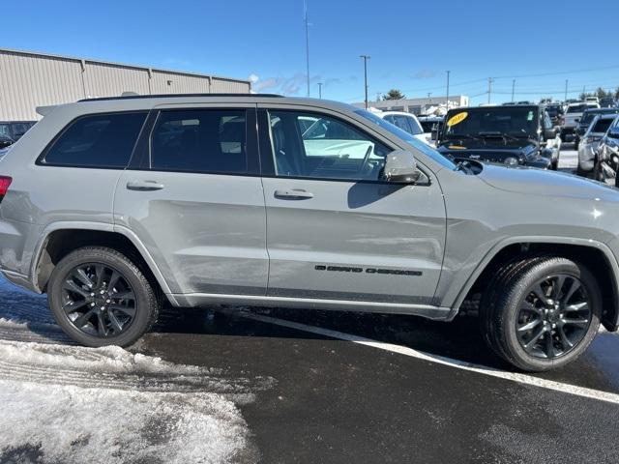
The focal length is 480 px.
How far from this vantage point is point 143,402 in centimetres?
307

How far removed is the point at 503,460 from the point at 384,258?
53.7 inches

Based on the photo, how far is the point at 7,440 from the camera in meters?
2.70

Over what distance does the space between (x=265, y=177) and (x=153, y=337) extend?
1772mm

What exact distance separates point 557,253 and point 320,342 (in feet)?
6.22

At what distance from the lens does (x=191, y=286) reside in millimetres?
3582

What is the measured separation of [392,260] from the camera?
3.25 metres

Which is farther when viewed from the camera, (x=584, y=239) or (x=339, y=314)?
(x=339, y=314)

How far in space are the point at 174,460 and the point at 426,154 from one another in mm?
2439

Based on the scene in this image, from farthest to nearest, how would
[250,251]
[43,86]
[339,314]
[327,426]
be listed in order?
[43,86] → [339,314] → [250,251] → [327,426]

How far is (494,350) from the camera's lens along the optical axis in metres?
3.41

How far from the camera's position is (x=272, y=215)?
3299 millimetres

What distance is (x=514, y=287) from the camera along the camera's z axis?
10.4 ft

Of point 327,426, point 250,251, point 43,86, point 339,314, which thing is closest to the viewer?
point 327,426

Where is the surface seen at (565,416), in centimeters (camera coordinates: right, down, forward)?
(157, 113, 294)

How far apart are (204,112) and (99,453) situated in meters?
2.34

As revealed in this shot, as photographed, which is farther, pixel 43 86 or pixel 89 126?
pixel 43 86

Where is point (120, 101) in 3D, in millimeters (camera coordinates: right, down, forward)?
(-1465, -1015, 3703)

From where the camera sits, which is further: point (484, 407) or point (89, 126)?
point (89, 126)

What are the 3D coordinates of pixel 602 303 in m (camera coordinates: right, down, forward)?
(2.02, 0.49, 3.30)

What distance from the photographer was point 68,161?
11.9 ft

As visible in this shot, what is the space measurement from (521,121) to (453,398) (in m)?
7.12

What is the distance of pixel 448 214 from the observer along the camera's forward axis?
3131 mm
